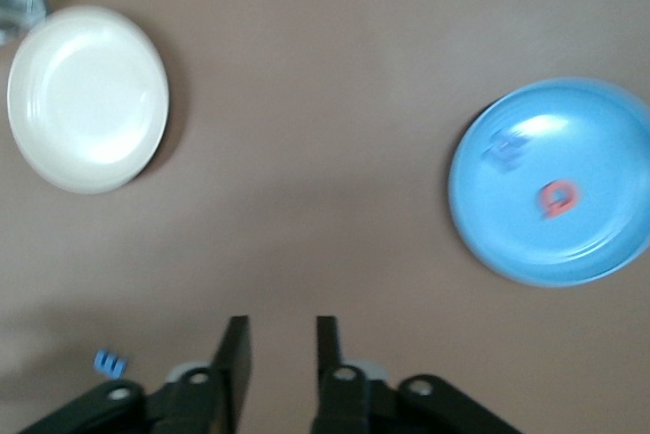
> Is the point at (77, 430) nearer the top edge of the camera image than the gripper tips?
No
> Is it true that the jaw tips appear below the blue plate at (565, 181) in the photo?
Yes
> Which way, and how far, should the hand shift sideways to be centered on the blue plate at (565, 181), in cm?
Right: 26.6 cm
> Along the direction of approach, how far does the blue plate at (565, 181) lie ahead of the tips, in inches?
10.8 in
